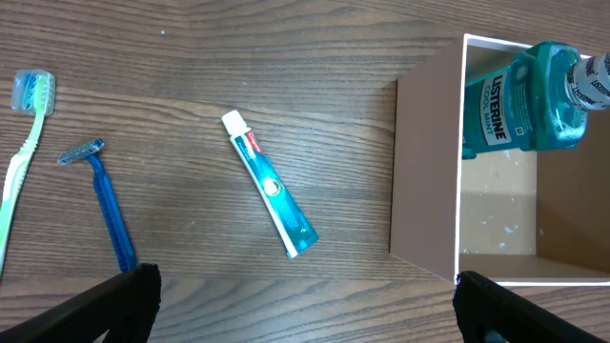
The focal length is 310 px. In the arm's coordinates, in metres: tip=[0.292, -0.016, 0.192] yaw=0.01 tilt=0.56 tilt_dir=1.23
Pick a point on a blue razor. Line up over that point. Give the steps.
Blue razor: pixel (86, 151)
Spot straight below the gripper: (260, 221)
Error right in the image ≈ -0.142 m
Error up in the image ≈ 0.058 m
Image right, in the arm's axes = (cos(yaw), sin(yaw)) = (cos(0.01), sin(0.01)) = (1.000, 0.010)
Image up, in the arm's axes = (-sin(yaw), cos(yaw)) = (-0.010, 1.000)
Move = error right × image right + error up × image up = -0.142 × (1.000, 0.010) + 0.058 × (-0.010, 1.000) = (-0.143, 0.057) m
Goal = tip + move = (0.292, -0.016) + (-0.143, 0.057) = (0.149, 0.041) m
Length of the move = √((-0.143)² + 0.057²) = 0.154 m
Lined up to begin with (within 0.02 m)? 0.154 ≥ 0.02, so no
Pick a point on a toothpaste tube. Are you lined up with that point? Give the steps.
Toothpaste tube: pixel (299, 236)
Spot straight below the gripper: (260, 221)
Error right in the image ≈ 0.036 m
Error up in the image ≈ -0.014 m
Image right, in the arm's axes = (cos(yaw), sin(yaw)) = (cos(0.01), sin(0.01)) = (1.000, 0.010)
Image up, in the arm's axes = (-sin(yaw), cos(yaw)) = (-0.010, 1.000)
Move = error right × image right + error up × image up = 0.036 × (1.000, 0.010) + (-0.014) × (-0.010, 1.000) = (0.036, -0.014) m
Goal = tip + move = (0.292, -0.016) + (0.036, -0.014) = (0.328, -0.030) m
Length of the move = √(0.036² + (-0.014)²) = 0.039 m
Lined up (within 0.02 m)? 0.039 ≥ 0.02, so no
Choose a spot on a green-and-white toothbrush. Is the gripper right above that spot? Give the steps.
Green-and-white toothbrush: pixel (32, 96)
Spot straight below the gripper: (260, 221)
Error right in the image ≈ -0.185 m
Error up in the image ≈ 0.102 m
Image right, in the arm's axes = (cos(yaw), sin(yaw)) = (cos(0.01), sin(0.01)) = (1.000, 0.010)
Image up, in the arm's axes = (-sin(yaw), cos(yaw)) = (-0.010, 1.000)
Move = error right × image right + error up × image up = -0.185 × (1.000, 0.010) + 0.102 × (-0.010, 1.000) = (-0.186, 0.100) m
Goal = tip + move = (0.292, -0.016) + (-0.186, 0.100) = (0.106, 0.084) m
Length of the move = √((-0.186)² + 0.100²) = 0.211 m
Lined up (within 0.02 m)? 0.211 ≥ 0.02, so no
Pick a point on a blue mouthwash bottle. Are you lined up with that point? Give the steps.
Blue mouthwash bottle: pixel (528, 101)
Spot straight below the gripper: (260, 221)
Error right in the image ≈ 0.176 m
Error up in the image ≈ 0.092 m
Image right, in the arm's axes = (cos(yaw), sin(yaw)) = (cos(0.01), sin(0.01)) = (1.000, 0.010)
Image up, in the arm's axes = (-sin(yaw), cos(yaw)) = (-0.010, 1.000)
Move = error right × image right + error up × image up = 0.176 × (1.000, 0.010) + 0.092 × (-0.010, 1.000) = (0.175, 0.094) m
Goal = tip + move = (0.292, -0.016) + (0.175, 0.094) = (0.467, 0.078) m
Length of the move = √(0.175² + 0.094²) = 0.199 m
Lined up (within 0.02 m)? 0.199 ≥ 0.02, so no
